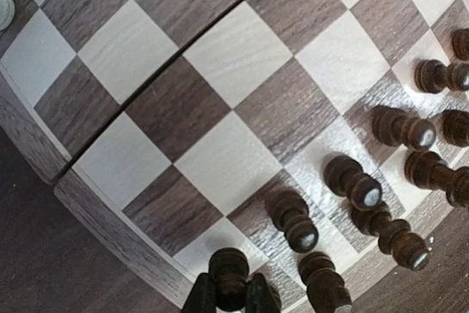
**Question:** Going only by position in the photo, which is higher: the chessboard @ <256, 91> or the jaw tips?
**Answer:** The chessboard @ <256, 91>.

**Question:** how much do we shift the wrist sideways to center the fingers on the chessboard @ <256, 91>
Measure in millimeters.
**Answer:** 9 mm to the right.

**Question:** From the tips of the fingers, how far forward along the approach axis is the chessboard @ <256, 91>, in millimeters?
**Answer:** 40 mm.

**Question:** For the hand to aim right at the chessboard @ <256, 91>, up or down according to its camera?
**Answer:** Up.

